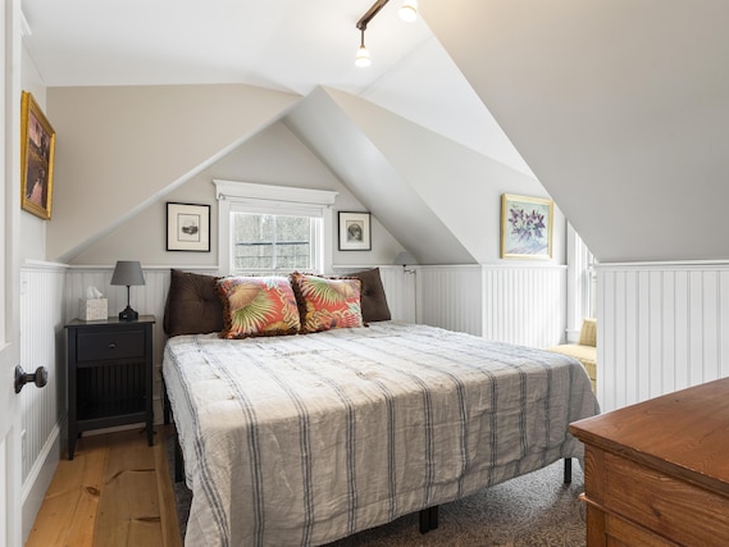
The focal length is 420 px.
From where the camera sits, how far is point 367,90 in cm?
281

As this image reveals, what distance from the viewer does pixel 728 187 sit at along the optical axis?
1.67 metres

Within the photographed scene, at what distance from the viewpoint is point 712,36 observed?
4.25 feet

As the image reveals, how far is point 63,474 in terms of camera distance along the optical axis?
2.23 metres

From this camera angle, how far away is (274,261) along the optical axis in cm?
362

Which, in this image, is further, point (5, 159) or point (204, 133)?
point (204, 133)

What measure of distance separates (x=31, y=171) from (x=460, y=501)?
2.50m

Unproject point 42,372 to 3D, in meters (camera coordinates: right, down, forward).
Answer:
(-0.66, 0.20, 0.86)

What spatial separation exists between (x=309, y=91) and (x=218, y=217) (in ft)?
3.97

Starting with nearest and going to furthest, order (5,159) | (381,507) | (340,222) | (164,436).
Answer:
(5,159), (381,507), (164,436), (340,222)

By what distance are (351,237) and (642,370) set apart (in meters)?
2.43

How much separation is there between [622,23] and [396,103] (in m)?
1.66

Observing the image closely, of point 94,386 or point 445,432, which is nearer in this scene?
point 445,432

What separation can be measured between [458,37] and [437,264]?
2.42 m

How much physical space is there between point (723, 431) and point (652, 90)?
125 centimetres

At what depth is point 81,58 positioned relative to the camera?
2116mm

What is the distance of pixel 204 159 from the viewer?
2689 mm

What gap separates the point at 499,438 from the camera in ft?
5.74

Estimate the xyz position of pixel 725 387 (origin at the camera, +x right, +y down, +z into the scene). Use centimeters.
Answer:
(95, 30, 110)

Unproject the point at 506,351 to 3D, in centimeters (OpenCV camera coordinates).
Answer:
(74, 41, 218)

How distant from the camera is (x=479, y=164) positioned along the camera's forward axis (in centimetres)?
347

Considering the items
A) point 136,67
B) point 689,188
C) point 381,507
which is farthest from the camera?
point 136,67

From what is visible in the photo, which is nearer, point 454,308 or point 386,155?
point 386,155
